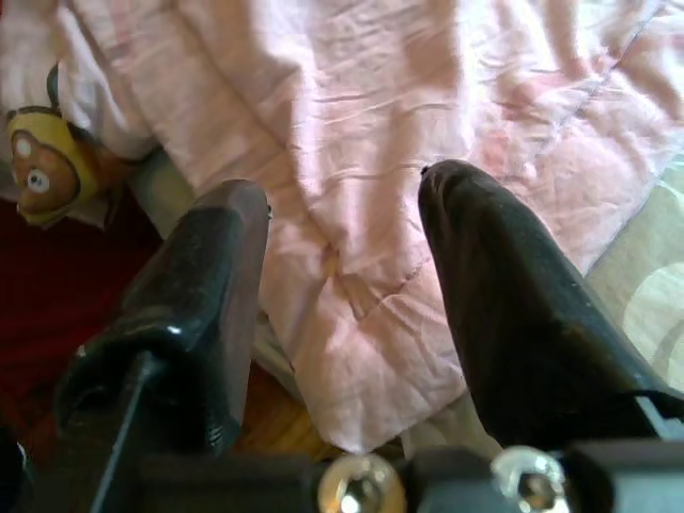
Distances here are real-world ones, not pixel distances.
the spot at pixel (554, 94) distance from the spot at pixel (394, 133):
8.6 cm
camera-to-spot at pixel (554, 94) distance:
21.8 cm
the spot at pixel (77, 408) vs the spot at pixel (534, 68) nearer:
the spot at pixel (77, 408)
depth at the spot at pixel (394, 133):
21.1 cm
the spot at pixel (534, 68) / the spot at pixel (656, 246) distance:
10.7 cm
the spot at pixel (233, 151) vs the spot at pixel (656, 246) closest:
the spot at pixel (656, 246)
